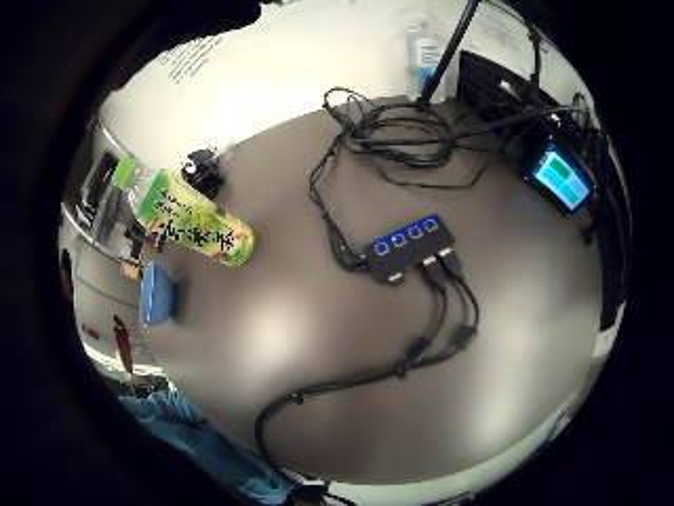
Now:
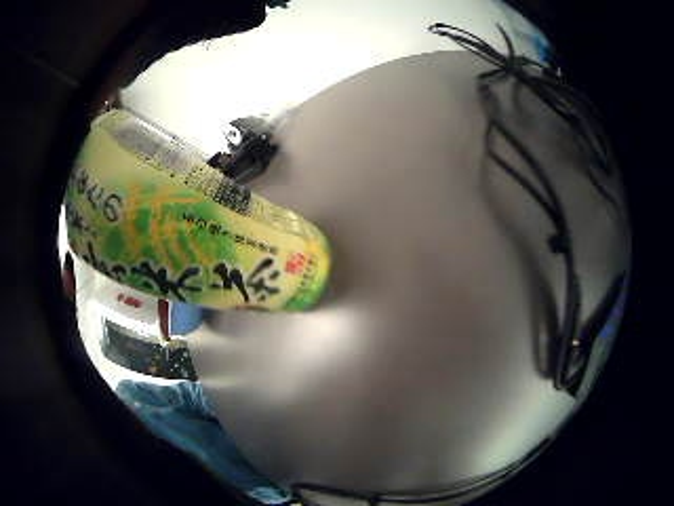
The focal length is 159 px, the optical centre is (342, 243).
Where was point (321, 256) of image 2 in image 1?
[249, 235]
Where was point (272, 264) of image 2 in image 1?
[232, 234]
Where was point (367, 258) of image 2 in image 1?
[269, 236]
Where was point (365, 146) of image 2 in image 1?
[272, 189]
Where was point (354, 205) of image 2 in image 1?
[265, 217]
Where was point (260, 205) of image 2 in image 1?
[229, 217]
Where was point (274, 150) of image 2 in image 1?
[223, 185]
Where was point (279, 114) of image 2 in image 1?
[224, 150]
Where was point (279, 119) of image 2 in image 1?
[224, 154]
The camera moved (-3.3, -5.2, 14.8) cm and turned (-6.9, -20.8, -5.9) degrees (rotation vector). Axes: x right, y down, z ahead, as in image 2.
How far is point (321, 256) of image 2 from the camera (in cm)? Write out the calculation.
Match in image 1: (249, 235)
Lens distortion: too large to triangulate
Depth by eye: about 9.2 cm
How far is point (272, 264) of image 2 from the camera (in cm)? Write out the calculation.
Match in image 1: (232, 234)
Lens distortion: too large to triangulate
Depth by eye: about 6.6 cm
